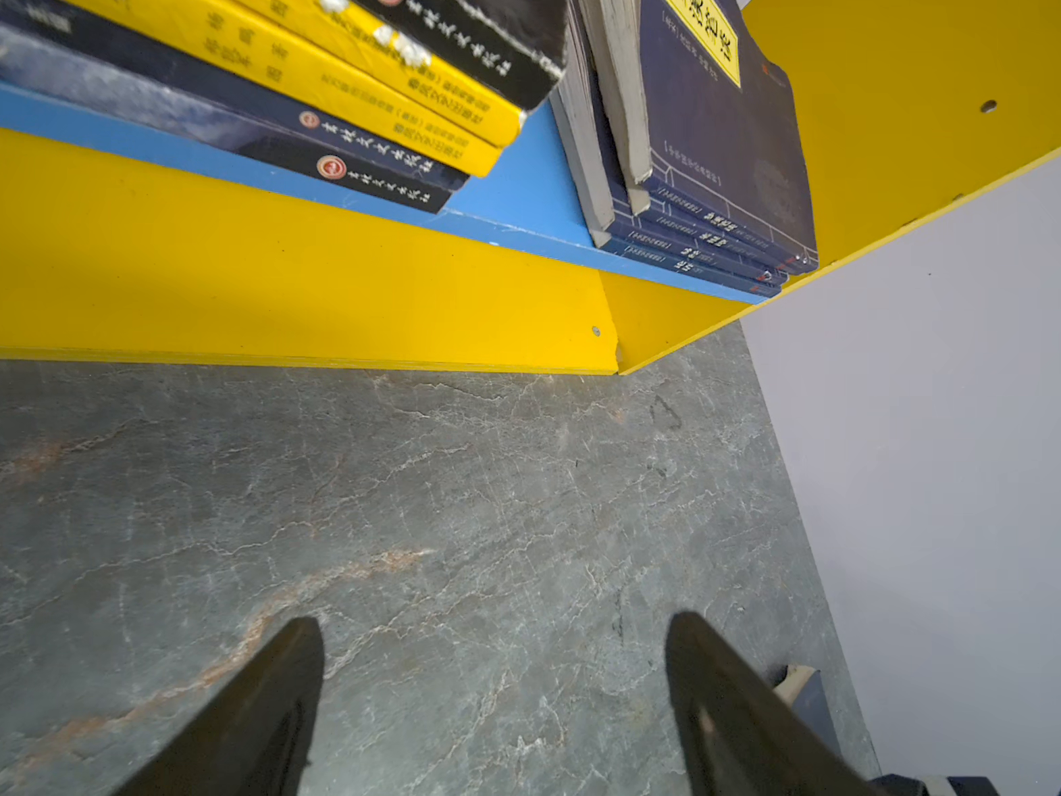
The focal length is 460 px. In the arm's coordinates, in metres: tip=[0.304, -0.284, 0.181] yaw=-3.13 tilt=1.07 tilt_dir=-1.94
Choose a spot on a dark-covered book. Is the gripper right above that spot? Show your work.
Dark-covered book: at (494, 28)
Going straight down, the gripper lands at: (280, 646)
Gap right in the picture ≈ -0.029 m (measured parallel to the ground, though from here the point appears right of the landing spot)
Gap up in the picture ≈ 0.110 m
Picture right, in the arm's axes = (cos(yaw), sin(yaw)) = (cos(-3.13), sin(-3.13)) = (-1.000, -0.012)
Picture up, in the arm's axes = (-sin(yaw), cos(yaw)) = (0.012, -1.000)
Move = gap right * picture right + gap up * picture up = -0.029 * (-1.000, -0.012) + 0.110 * (0.012, -1.000) = (0.030, -0.110) m
Goal = tip + move = (0.304, -0.284) + (0.030, -0.110) = (0.334, -0.394) m
Distance to move = sqrt(0.030^2 + (-0.110)^2) = 0.114 m
Lined up (within 0.02 m)? 0.114 >= 0.02, so no
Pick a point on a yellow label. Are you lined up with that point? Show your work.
Yellow label: at (696, 17)
Going straight down, the gripper lands at: (280, 646)
Gap right in the picture ≈ 0.095 m
Gap up in the picture ≈ 0.258 m
Picture right, in the arm's axes = (cos(yaw), sin(yaw)) = (cos(-3.13), sin(-3.13)) = (-1.000, -0.012)
Picture up, in the arm's axes = (-sin(yaw), cos(yaw)) = (0.012, -1.000)
Move = gap right * picture right + gap up * picture up = 0.095 * (-1.000, -0.012) + 0.258 * (0.012, -1.000) = (-0.092, -0.259) m
Goal = tip + move = (0.304, -0.284) + (-0.092, -0.259) = (0.212, -0.543) m
Distance to move = sqrt((-0.092)^2 + (-0.259)^2) = 0.275 m
Lined up (within 0.02 m)? 0.275 >= 0.02, so no
